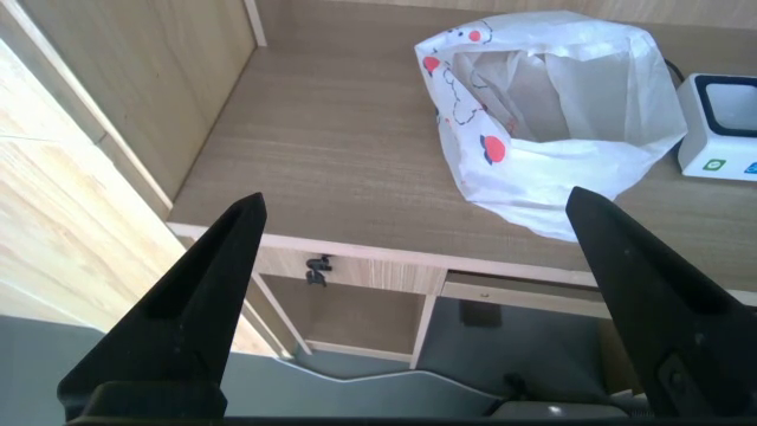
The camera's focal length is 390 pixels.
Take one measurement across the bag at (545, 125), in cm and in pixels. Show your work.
Actual size: about 27.3 cm
Opposite edges: (443, 153), (674, 90)
Size in the image = sqrt((674 - 443)^2 + (153 - 90)^2) = 239 px
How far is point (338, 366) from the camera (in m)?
0.994
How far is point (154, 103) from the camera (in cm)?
39.4
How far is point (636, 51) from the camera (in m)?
0.473
